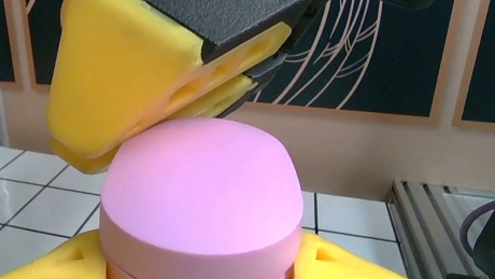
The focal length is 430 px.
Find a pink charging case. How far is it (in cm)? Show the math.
Pixel: (201, 210)
Edge pixels: (99, 227), (299, 240)
Span in pixels = √((299 − 99)² + (240 − 227)²) = 200 px
Real span ≈ 3.5 cm
Depth = focal length × real span / span in pixels = 430 × 3.5 / 200 = 7.5 cm
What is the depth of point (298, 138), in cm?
69.2
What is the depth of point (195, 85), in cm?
10.3
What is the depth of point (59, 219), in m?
0.577
